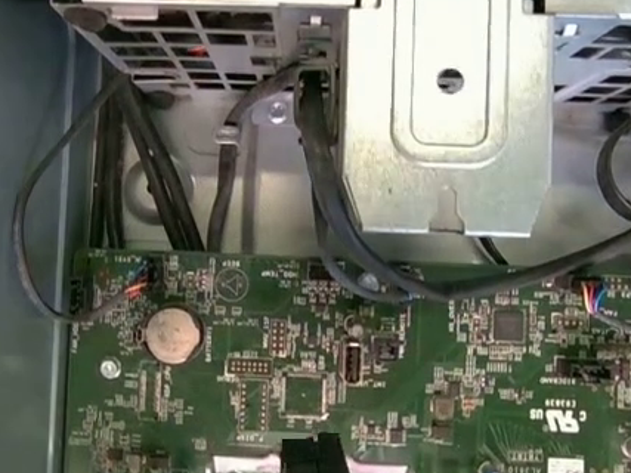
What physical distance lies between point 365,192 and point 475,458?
0.13 metres

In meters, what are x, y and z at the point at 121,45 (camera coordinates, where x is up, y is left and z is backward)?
(0.057, 0.058, -0.171)

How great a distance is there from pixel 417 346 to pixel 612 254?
2.93 inches

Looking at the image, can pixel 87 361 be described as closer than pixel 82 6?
No

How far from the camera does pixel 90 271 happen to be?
214mm

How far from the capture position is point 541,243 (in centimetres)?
23.4

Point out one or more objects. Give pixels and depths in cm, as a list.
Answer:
- metal bracket (447, 82): 13.9 cm

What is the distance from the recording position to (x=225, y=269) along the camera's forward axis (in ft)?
0.71

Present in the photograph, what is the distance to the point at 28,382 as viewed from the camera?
0.19 metres

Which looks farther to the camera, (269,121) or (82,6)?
(269,121)

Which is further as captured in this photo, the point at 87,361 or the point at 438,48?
the point at 87,361

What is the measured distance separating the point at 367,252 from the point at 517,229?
0.04m

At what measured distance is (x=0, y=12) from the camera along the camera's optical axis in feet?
0.52

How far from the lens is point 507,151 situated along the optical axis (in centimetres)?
13.7

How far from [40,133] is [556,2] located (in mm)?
157

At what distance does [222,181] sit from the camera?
232 millimetres

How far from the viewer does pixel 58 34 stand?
19.6 cm

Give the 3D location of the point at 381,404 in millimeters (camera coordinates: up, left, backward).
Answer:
(-61, -24, -218)
